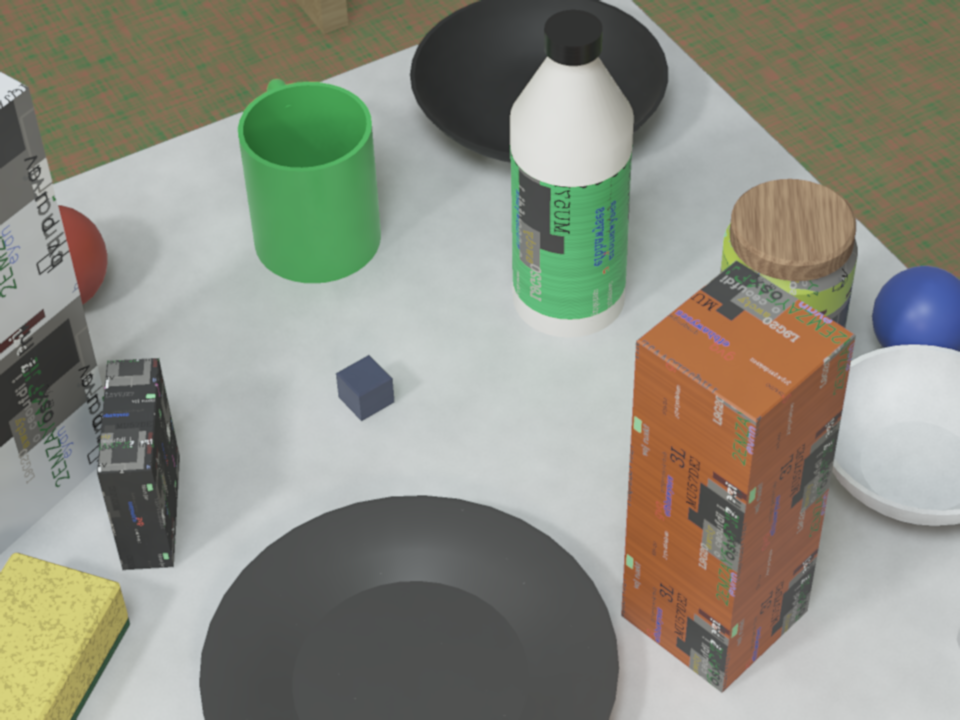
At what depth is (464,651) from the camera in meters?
1.00

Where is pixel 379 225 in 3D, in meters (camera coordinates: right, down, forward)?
(-0.060, -0.081, 1.198)

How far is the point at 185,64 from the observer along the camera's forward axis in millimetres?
2702

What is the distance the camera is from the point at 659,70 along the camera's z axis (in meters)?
1.26

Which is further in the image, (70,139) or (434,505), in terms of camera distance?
(70,139)

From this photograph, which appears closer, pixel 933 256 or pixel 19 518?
pixel 19 518

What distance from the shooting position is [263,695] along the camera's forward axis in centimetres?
98.2

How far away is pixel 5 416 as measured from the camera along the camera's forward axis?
1.00m

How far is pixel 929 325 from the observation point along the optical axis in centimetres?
108.9

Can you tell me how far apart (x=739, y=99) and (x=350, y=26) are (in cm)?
54.6

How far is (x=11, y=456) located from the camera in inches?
40.29

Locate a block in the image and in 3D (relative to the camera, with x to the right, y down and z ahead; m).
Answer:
[365, 387], at (-0.063, 0.015, 1.098)

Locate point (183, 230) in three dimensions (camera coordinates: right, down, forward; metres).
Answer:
(-0.181, -0.079, 1.216)

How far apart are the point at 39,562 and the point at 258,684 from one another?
0.13 meters

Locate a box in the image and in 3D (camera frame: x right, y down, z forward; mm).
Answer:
(730, 470), at (109, 48, 868)

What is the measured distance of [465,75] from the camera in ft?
4.24

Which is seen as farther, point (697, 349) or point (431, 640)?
point (431, 640)

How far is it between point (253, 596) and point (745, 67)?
1.80 meters

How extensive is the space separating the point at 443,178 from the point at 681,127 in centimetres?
15.7
